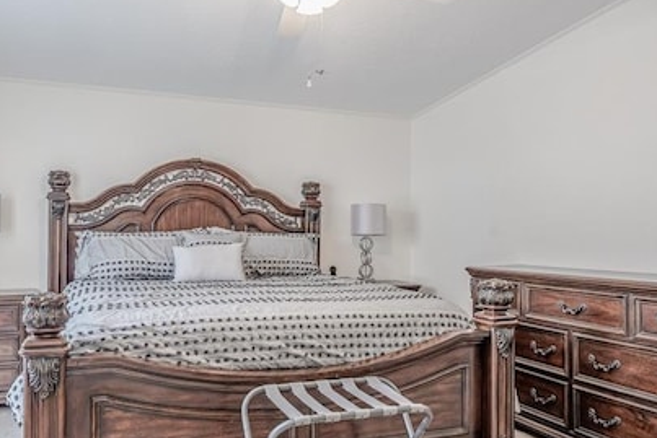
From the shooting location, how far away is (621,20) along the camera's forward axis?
343 centimetres

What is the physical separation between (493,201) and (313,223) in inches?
56.8

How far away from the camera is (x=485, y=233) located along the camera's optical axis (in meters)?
4.47

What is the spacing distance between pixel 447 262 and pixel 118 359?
134 inches

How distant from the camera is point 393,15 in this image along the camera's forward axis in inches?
138

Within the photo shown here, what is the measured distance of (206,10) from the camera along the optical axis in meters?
3.25

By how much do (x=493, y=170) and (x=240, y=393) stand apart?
9.61 ft

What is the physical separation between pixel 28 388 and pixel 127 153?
276 centimetres

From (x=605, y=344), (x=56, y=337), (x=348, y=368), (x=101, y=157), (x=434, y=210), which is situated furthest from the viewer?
(x=434, y=210)

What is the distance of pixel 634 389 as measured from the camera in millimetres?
2755

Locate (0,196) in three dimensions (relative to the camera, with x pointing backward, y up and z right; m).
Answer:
(-3.89, 0.17, -2.37)

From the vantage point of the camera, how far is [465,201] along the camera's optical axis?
185 inches

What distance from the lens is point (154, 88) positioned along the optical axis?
4307 mm

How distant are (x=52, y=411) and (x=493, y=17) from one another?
10.6 feet

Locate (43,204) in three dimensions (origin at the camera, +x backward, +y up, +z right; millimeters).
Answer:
(-4045, 110, -2134)

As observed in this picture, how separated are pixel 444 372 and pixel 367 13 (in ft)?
7.06

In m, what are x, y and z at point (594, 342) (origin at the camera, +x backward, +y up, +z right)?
(-2.94, -0.63, 1.33)

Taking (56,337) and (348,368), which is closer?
(56,337)

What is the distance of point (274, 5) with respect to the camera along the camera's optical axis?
3.25 m

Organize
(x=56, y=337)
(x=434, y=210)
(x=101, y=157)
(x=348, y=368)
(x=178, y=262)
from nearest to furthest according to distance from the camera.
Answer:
(x=56, y=337) < (x=348, y=368) < (x=178, y=262) < (x=101, y=157) < (x=434, y=210)

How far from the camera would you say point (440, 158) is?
499 centimetres

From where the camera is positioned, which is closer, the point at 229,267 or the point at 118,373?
the point at 118,373
